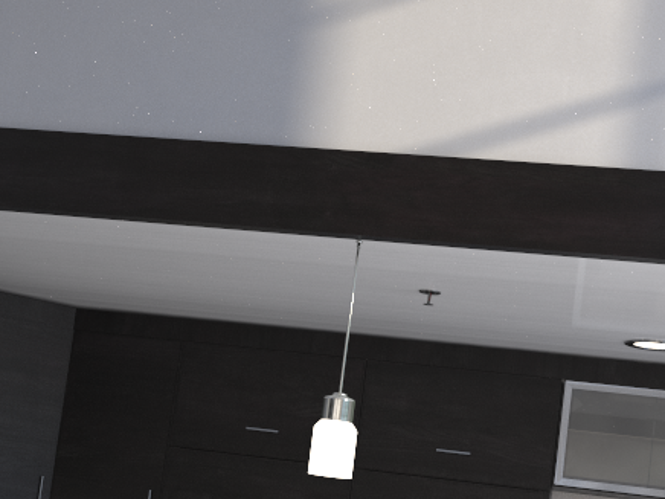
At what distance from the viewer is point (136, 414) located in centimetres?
515

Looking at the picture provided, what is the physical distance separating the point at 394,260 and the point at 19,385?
2042 mm

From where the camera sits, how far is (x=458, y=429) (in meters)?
4.92

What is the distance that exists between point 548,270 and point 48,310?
2355 millimetres

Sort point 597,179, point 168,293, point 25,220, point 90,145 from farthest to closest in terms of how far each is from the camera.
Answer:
point 168,293 > point 25,220 > point 90,145 > point 597,179

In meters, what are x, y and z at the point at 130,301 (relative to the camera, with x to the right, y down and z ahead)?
(-0.75, 0.19, 5.01)

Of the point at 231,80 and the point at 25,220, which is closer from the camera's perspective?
the point at 231,80

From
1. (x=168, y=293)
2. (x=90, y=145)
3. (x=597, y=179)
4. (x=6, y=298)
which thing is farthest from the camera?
(x=6, y=298)

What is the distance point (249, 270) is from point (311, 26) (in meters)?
1.08

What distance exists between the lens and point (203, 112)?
3214mm

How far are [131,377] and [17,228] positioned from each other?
1411 mm

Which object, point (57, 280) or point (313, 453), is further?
point (57, 280)

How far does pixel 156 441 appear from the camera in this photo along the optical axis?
5115 mm

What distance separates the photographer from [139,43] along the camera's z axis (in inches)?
129

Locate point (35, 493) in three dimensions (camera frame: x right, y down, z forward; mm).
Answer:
(-1144, 937, 5110)

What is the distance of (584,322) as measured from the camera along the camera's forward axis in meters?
4.26

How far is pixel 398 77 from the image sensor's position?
10.3 ft

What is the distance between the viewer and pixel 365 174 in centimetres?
308

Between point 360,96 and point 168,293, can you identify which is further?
point 168,293

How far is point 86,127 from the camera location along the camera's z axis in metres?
3.26

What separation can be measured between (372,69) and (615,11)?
0.55 metres

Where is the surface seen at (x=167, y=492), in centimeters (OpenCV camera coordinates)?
(-63, 92, 506)

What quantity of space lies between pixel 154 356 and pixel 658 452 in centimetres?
191
